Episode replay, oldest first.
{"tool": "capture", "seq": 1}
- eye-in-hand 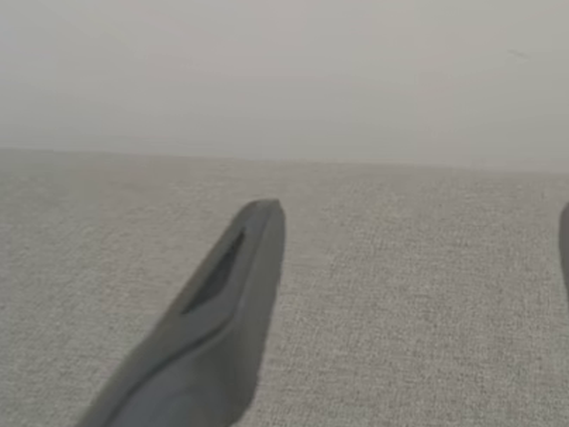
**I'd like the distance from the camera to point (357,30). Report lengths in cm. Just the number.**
59.8

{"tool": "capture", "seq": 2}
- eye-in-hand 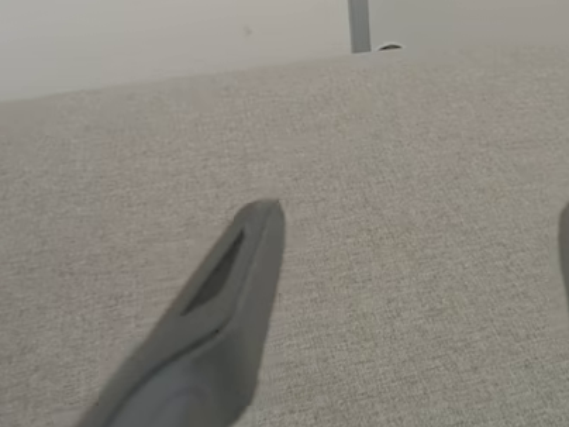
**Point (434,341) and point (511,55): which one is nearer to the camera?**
point (434,341)

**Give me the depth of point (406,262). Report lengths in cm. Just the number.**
28.9

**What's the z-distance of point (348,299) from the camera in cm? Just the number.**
27.6

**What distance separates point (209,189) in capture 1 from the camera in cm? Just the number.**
45.2

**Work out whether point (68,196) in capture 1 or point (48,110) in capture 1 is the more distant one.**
point (48,110) in capture 1

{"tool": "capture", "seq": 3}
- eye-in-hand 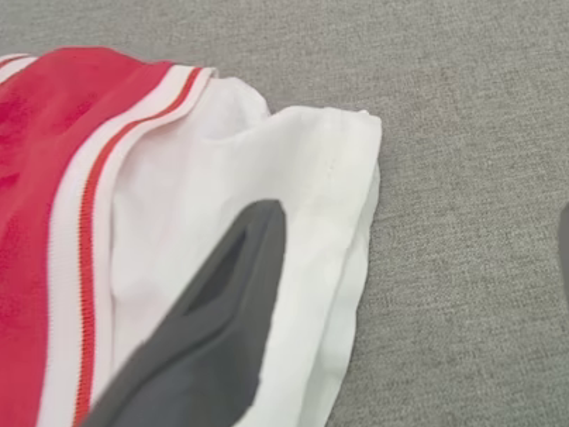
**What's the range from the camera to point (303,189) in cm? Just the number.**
20.1

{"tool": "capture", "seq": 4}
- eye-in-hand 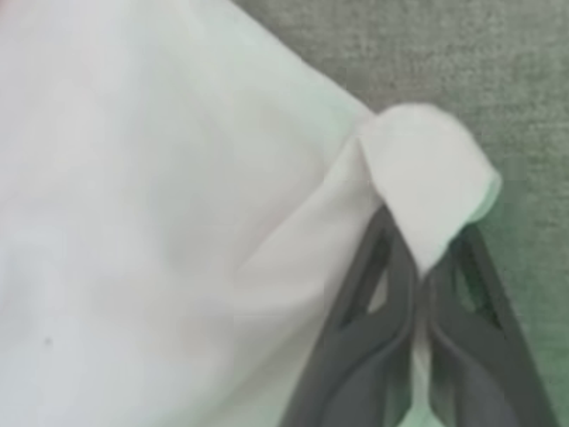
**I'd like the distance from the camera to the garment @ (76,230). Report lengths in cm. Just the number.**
11.0

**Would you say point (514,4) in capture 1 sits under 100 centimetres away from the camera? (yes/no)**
Yes.

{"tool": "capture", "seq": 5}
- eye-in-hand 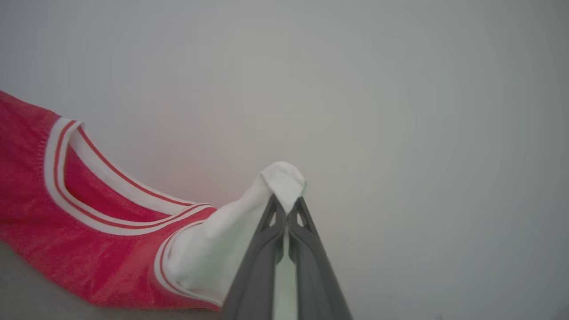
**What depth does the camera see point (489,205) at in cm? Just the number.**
20.2

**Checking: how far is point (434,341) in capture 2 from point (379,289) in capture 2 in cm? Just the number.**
3.2

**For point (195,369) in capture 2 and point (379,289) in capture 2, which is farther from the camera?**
point (379,289) in capture 2

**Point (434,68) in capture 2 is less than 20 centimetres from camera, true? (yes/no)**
No.

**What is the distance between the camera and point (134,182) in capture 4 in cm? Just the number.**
10.5

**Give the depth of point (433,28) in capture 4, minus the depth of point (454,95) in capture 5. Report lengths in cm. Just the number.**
-9.6

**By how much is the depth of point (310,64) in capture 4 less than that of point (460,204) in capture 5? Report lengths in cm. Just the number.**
11.2

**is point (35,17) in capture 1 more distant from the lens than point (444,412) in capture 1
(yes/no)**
Yes.

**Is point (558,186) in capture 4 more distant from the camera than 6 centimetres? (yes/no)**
Yes.

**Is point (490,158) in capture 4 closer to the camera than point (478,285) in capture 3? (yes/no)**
Yes.

